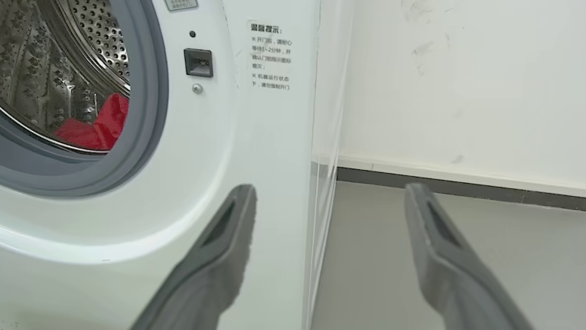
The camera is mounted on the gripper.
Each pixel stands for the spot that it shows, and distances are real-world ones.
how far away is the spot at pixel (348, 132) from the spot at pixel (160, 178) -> The distance from the spot at pixel (160, 178) to the spot at pixel (348, 132) is 25.4 inches.
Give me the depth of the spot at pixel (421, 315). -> The spot at pixel (421, 315) appears at a camera distance of 26.3 inches.
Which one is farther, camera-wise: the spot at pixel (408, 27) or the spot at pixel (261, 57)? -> Of the spot at pixel (408, 27) and the spot at pixel (261, 57), the one farther from the camera is the spot at pixel (408, 27).
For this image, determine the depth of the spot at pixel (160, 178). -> The distance from the camera to the spot at pixel (160, 178) is 15.7 inches.
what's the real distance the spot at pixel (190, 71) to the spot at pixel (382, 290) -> The spot at pixel (382, 290) lies at a distance from the spot at pixel (190, 71) of about 22.5 inches.
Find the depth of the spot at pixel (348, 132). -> The spot at pixel (348, 132) sits 38.2 inches from the camera.
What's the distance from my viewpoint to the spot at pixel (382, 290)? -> From the viewpoint of this photo, the spot at pixel (382, 290) is 28.4 inches away.
